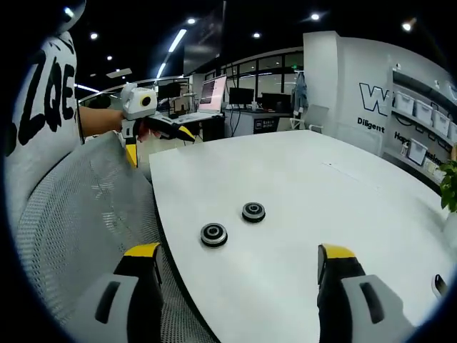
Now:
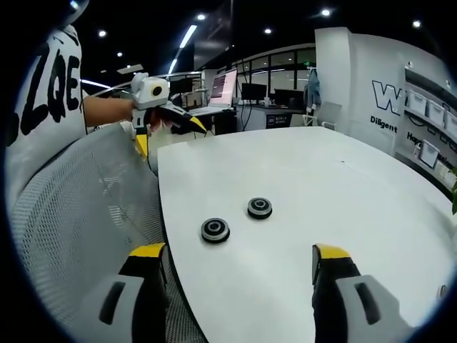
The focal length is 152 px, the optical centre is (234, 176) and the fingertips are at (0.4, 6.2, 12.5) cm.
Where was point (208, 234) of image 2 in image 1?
[207, 238]
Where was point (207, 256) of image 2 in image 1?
[208, 259]
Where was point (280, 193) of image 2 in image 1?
[272, 197]
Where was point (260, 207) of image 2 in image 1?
[254, 211]
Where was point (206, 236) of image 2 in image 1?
[205, 240]
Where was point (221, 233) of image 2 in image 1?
[219, 237]
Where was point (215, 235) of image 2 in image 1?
[214, 239]
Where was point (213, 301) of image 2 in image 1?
[218, 302]
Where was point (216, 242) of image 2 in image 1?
[215, 246]
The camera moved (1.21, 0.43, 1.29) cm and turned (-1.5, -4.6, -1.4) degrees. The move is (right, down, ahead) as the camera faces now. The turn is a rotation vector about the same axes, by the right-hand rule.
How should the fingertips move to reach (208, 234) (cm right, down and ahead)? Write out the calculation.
Same point in image 1: (207, 238)
Lens distortion: small
With the camera's turn undone = (207, 238) rotated by (1.5, 4.6, 1.4) degrees = (218, 232)
Disparity in x = 218 − 208 = 10 px
Pixels from centre = 218 − 234 = -16 px
Depth = (focal length × move right − pixels from centre × move ahead) ÷ disparity = (152 × 1.21 − (-16) × 1.29) ÷ 10 = (183.92 − (-20.64)) ÷ 10 = 204.56 ÷ 10 = 20.5 cm
Right of the camera ≈ -3.9 cm
Down from the camera ≈ 8.4 cm
Offset = (right, down, depth) − fingertips = (-3.9, 8.4, 20.5) − (0.4, 6.2, 12.5) = (-4.3, 2.2, 8.0) cm
If I closed now, would that point be between the fingertips? no
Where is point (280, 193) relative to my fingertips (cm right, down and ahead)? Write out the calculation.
Same point in image 1: (272, 197)
Lens distortion: small
With the camera's turn undone = (272, 197) rotated by (1.5, 4.6, 1.4) degrees = (285, 194)
Disparity in x = 285 − 280 = 5 px, too small to triangulate
Estimated depth ≈ 31.6 cm
Right of the camera ≈ 9.8 cm
Down from the camera ≈ 3.7 cm
Offset = (right, down, depth) − fingertips = (9.8, 3.7, 31.6) − (0.4, 6.2, 12.5) = (9.4, -2.5, 19.1) cm
If I closed now, would that point be between the fingertips? no
